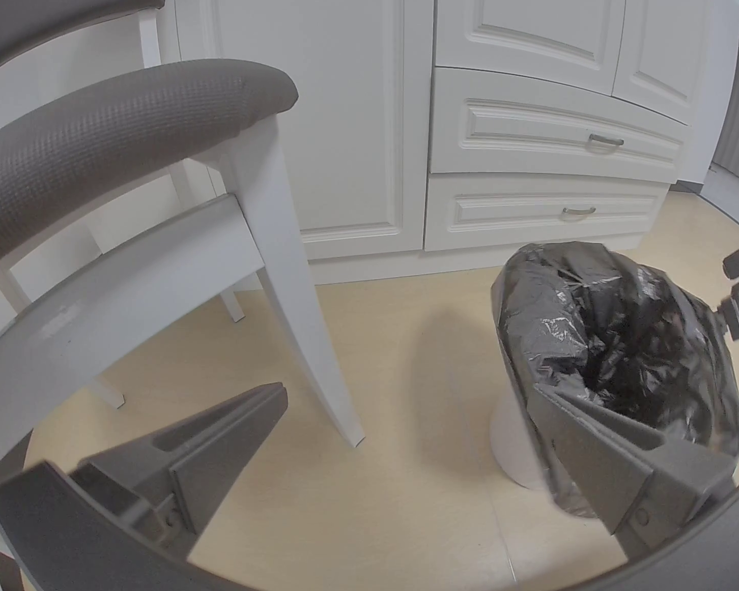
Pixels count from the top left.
Question: In terms of distance to the camera, which is greater: point column 199, row 395 or point column 275, row 275?
Answer: point column 199, row 395

Question: From where this photo was taken, how far away is point column 300, row 388? Answer in centimetres. A rough figure will do.
Answer: 45

Question: Of point column 189, row 321 and point column 320, row 59, which sits deeper in the scene?
Answer: point column 189, row 321

Question: Is point column 234, row 146 or point column 525, row 80 the nearer one?
Answer: point column 234, row 146

Question: How far is it from point column 275, row 275 over to point column 300, row 388? Answer in centimetres. A rough figure will do.
Answer: 37

